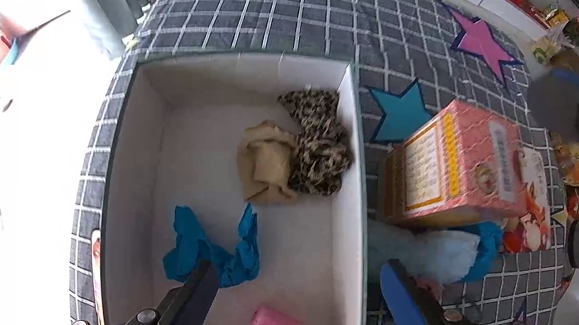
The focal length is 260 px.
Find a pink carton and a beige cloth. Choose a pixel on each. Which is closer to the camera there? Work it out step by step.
Pink carton: at (456, 171), depth ≈ 14.8 cm
Beige cloth: at (266, 150), depth ≈ 24.2 cm
Comparison: 14.8 < 24.2
Closer to the camera: pink carton
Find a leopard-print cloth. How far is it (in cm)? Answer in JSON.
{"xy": [323, 160], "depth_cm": 21.6}
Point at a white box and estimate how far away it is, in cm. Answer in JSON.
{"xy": [187, 114], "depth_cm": 27.1}
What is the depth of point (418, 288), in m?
0.086
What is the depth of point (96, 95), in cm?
82.7
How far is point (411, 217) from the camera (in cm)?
20.6
